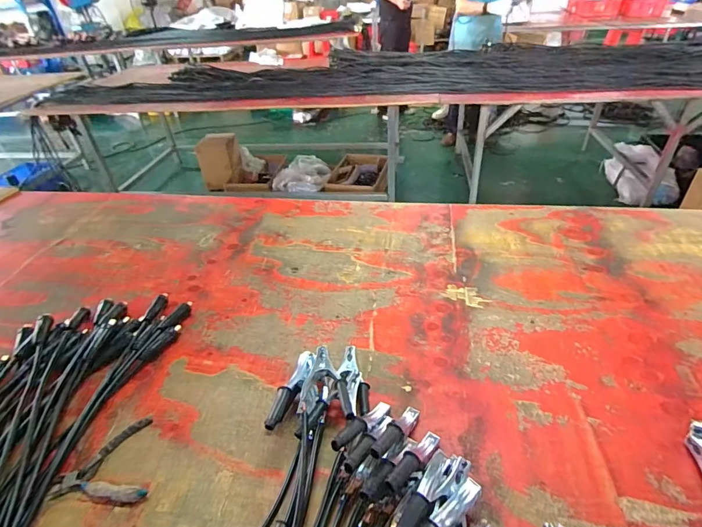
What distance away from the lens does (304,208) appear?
1227mm

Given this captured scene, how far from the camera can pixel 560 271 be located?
89.1 cm

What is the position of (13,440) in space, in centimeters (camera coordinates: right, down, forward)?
(-54.0, 28.2, 62.9)

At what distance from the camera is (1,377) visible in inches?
28.93

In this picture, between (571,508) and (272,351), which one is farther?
(272,351)

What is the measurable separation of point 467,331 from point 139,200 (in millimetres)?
1184

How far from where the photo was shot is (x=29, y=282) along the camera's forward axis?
3.344 feet

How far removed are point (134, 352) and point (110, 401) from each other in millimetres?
101

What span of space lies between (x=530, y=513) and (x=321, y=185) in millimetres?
2564

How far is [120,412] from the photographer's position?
2.231 feet

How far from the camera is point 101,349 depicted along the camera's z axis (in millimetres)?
770

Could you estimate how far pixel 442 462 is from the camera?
1.725 ft

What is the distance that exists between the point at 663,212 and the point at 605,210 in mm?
141

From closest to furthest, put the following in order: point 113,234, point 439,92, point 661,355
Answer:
point 661,355, point 113,234, point 439,92

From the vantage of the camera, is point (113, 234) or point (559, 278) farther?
point (113, 234)

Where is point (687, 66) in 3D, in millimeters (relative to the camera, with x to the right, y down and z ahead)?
(1808, -1061, 2113)

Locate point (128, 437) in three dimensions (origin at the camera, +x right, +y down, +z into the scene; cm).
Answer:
(-36.2, 28.3, 63.8)

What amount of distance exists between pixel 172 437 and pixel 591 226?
1.059 meters

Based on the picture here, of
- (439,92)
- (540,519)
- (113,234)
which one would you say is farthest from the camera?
(439,92)

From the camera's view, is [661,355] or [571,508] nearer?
[571,508]

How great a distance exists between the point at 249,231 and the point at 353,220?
0.992 feet

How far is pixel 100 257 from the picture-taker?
3.550 feet

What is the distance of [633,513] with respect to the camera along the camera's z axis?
0.501 meters
